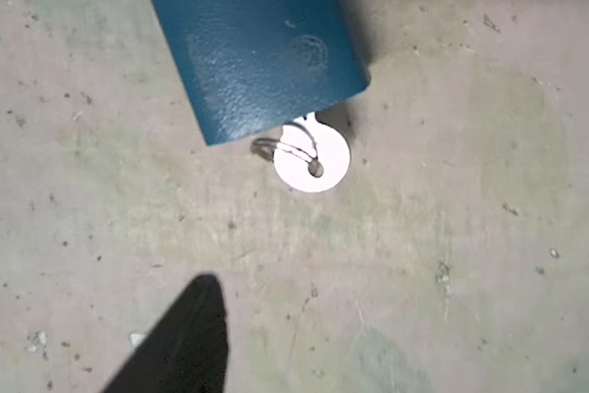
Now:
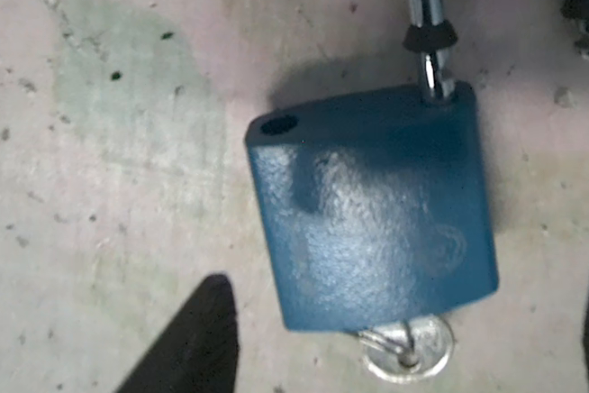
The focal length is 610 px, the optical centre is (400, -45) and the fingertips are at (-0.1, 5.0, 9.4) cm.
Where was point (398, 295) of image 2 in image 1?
[280, 96]
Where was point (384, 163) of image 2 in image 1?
out of view
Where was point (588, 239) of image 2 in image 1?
[454, 53]
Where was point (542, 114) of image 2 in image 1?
out of view
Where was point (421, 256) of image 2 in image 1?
[293, 63]
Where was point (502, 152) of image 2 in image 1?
out of view
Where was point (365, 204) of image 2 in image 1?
[239, 26]
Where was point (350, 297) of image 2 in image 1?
[245, 104]
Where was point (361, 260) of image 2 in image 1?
[245, 71]
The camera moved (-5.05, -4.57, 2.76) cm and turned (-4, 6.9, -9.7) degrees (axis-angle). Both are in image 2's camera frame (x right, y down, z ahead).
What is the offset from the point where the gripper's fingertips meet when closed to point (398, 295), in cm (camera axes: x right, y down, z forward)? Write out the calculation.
Same point in image 1: (280, 96)
Lens distortion: small
Corrected for the turn = (280, 96) rotated by (4, -6.9, 9.7) degrees = (185, 27)
Shift in y = 27 - 295 = -268 px
Pixels from centre = 27 - (-45) = 72 px
Depth = (focal length · move down - pixels from centre · move ahead) / shift = (610 · (-4.57) - 72 · 2.76) / (-268) = (-2787.7 - 198.72) / (-268) = -2986.42 / (-268) = 11.1 cm
Right of the camera ≈ 0.0 cm
Down from the camera ≈ 5.7 cm
Offset = (right, down, depth) - fingertips = (0.0, 5.7, 11.1) - (-0.1, 5.0, 9.4) = (0.1, 0.7, 1.7) cm
Is that point where the fingertips would close? maybe
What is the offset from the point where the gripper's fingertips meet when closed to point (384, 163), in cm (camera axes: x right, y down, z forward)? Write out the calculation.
Same point in image 1: out of view, so can't triangulate
Depth by eye ≈ 11.3 cm
Right of the camera ≈ -0.3 cm
Down from the camera ≈ 3.6 cm
Offset = (right, down, depth) - fingertips = (-0.3, 3.6, 11.3) - (-0.1, 5.0, 9.4) = (-0.2, -1.4, 1.9) cm
Is that point where the fingertips would close? no
